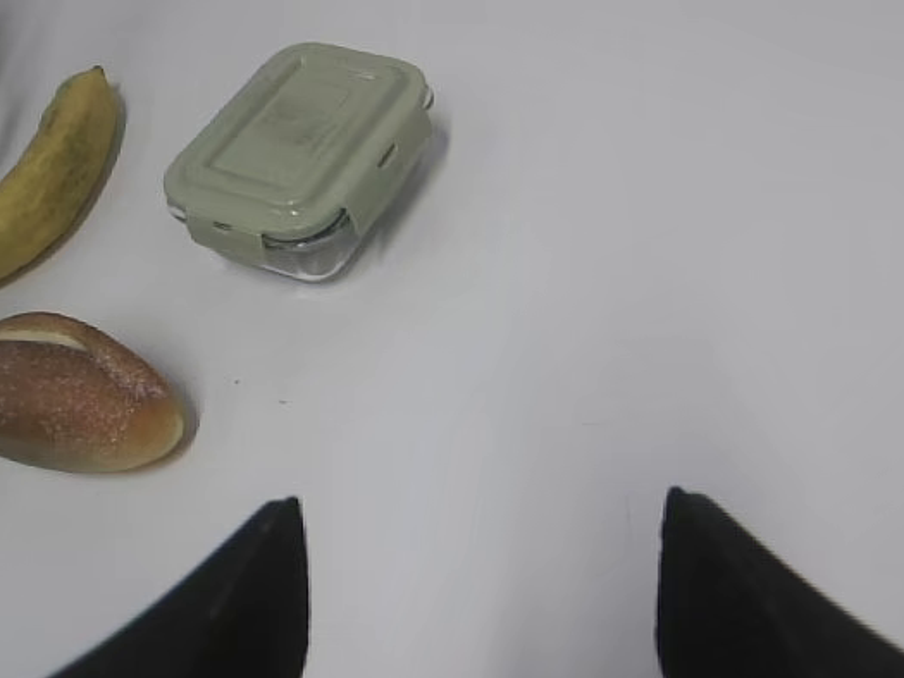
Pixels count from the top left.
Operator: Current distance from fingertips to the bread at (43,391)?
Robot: 11.8in from the fingertips.
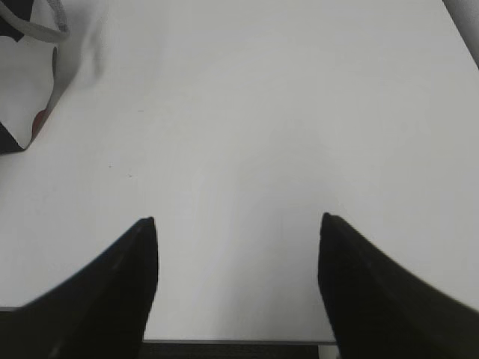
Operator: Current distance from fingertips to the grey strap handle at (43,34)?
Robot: 15.1in from the fingertips.
